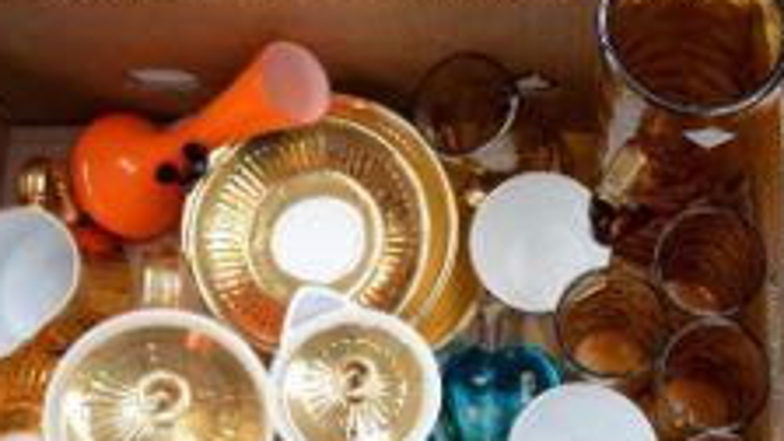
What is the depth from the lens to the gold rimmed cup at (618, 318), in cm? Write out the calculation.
Edge pixels: (635, 266), (588, 377)
True size across the line of sight ~ 7.6 cm
Size in pixels = sqrt((635 - 588)**2 + (377 - 266)**2) = 121 px
Focal length ~ 1460 px
Distance = focal length * true size / size in pixels = 1460 * 7.6 / 121 = 91.7 cm
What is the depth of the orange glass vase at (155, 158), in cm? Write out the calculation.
Edge pixels: (82, 216), (305, 46)
True size across the line of sight ~ 18.3 cm
Size in pixels = sqrt((305 - 82)**2 + (216 - 46)**2) = 280 px
Distance = focal length * true size / size in pixels = 1460 * 18.3 / 280 = 95.4 cm
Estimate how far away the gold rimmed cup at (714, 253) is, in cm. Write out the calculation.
Edge pixels: (652, 260), (764, 260)
True size across the line of sight ~ 6.9 cm
Size in pixels = 764 - 652 = 112 px
Distance = focal length * true size / size in pixels = 1460 * 6.9 / 112 = 89.9 cm
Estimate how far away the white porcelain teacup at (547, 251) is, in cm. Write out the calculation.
Edge pixels: (538, 171), (538, 314)
True size across the line of sight ~ 9.4 cm
Size in pixels = 314 - 171 = 143 px
Distance = focal length * true size / size in pixels = 1460 * 9.4 / 143 = 96.0 cm
